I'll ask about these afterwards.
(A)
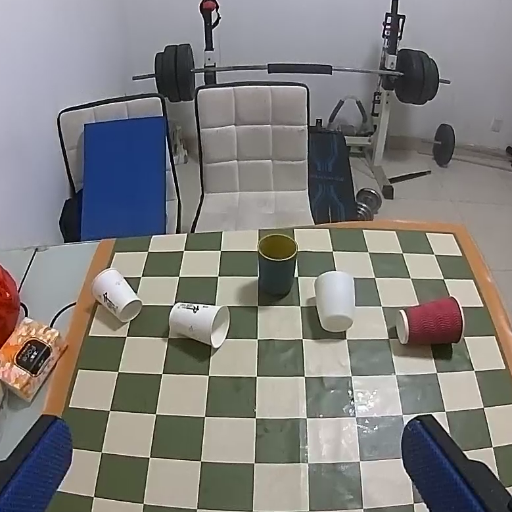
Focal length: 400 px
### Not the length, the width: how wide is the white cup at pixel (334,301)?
7.1 centimeters

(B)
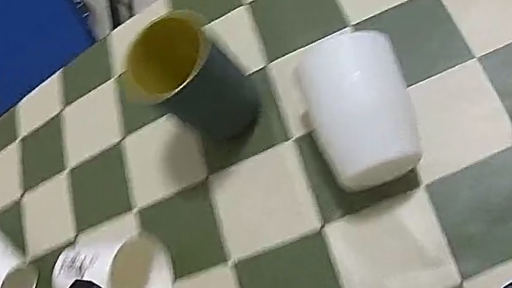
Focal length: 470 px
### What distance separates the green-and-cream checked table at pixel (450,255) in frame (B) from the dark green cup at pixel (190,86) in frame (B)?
20.9 centimeters

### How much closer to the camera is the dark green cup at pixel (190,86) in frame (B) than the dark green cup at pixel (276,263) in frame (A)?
38.4 centimeters

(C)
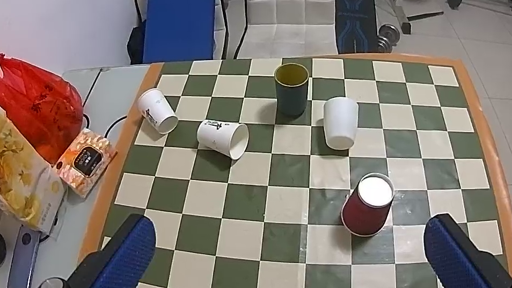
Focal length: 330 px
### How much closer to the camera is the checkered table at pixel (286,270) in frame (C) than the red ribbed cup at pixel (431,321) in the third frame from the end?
10.7 centimeters

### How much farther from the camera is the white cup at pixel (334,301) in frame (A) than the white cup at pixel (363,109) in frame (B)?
37.7 centimeters

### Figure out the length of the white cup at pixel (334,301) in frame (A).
10.8 centimeters

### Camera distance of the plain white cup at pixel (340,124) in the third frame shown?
63.6 centimeters

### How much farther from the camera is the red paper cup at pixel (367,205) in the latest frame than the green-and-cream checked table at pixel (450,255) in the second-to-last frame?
18.2 centimeters

